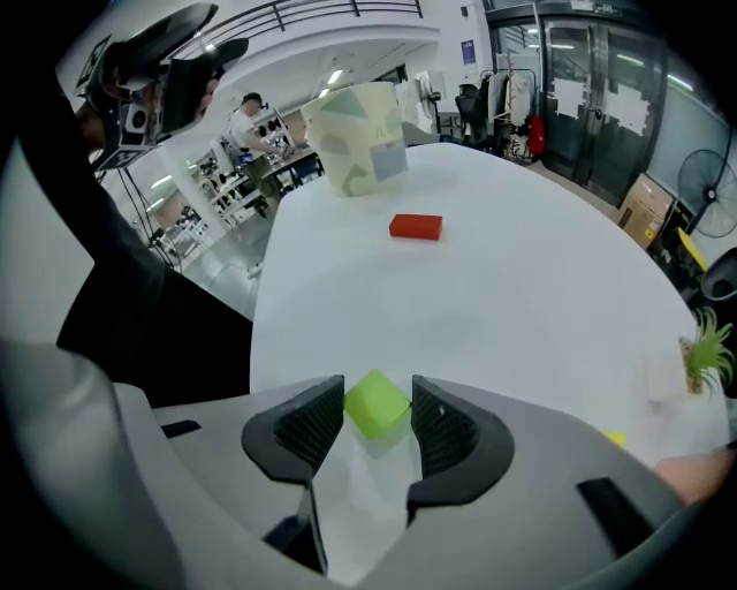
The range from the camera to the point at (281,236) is 11.7 inches.
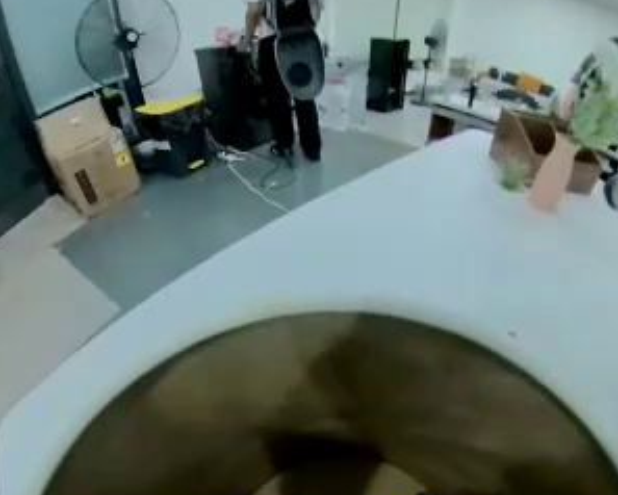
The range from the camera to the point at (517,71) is 215.0 inches.
